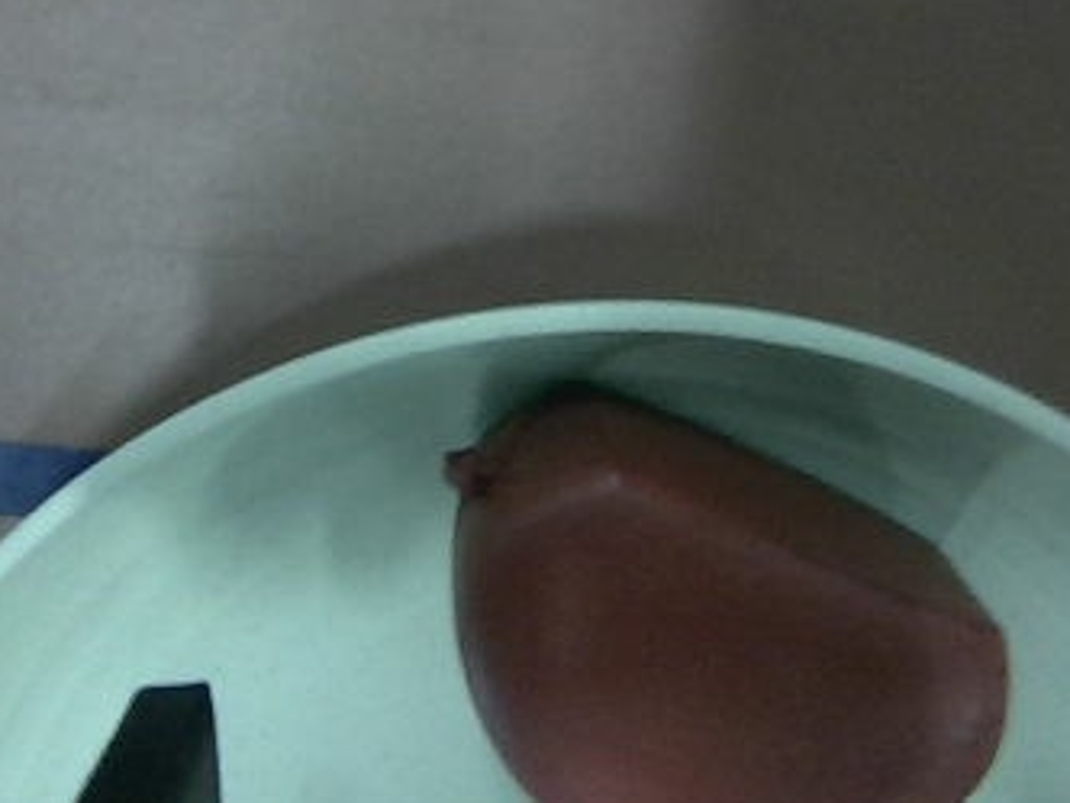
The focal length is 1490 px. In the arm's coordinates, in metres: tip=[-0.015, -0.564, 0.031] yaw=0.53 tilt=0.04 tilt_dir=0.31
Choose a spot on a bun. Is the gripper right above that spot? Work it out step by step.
Bun: pixel (729, 691)
Where the gripper would land: (662, 719)
Gap right in the picture ~ 0.006 m
Gap up in the picture ~ 0.006 m
Picture right, in the arm's axes = (cos(yaw), sin(yaw)) = (cos(0.53), sin(0.53)) = (0.863, 0.506)
Picture up, in the arm's axes = (-sin(yaw), cos(yaw)) = (-0.506, 0.863)
Move = gap right * picture right + gap up * picture up = 0.006 * (0.863, 0.506) + 0.006 * (-0.506, 0.863) = (0.002, 0.008) m
New position = tip + move = (-0.015, -0.564) + (0.002, 0.008) = (-0.013, -0.556) m
Length of the move = sqrt(0.002**2 + 0.008**2) = 0.008 m
Lined up (within 0.02 m)? 0.008 < 0.02, so yes
